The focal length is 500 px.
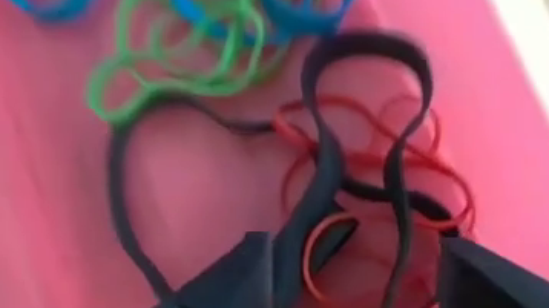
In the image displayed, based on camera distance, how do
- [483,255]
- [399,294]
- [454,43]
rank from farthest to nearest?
[454,43]
[399,294]
[483,255]

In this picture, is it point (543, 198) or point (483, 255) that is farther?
point (543, 198)

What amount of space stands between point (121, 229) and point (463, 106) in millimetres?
142

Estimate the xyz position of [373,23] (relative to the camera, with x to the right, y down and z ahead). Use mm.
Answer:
(41, -54, 205)

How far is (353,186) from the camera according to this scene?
0.593 feet

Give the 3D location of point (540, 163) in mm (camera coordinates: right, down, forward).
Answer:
(105, 4, 189)

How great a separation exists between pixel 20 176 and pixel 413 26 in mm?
168

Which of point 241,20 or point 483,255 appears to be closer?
point 483,255

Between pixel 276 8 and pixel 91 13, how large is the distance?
0.264ft

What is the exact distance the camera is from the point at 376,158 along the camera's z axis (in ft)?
0.615

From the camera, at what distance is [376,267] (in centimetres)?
18.4

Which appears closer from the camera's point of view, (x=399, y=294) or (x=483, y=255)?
(x=483, y=255)

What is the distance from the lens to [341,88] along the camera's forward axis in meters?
0.199

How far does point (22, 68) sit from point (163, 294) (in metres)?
0.110

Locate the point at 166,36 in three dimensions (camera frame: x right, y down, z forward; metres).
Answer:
(-0.044, -0.048, 0.209)

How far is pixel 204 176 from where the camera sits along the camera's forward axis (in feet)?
0.646

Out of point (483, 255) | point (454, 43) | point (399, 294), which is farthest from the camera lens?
point (454, 43)

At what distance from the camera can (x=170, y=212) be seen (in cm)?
19.5

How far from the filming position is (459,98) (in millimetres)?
196

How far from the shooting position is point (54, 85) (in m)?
0.209

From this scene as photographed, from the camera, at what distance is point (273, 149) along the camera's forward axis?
197 mm

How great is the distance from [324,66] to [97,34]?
9.5 cm

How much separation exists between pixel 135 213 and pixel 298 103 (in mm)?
76
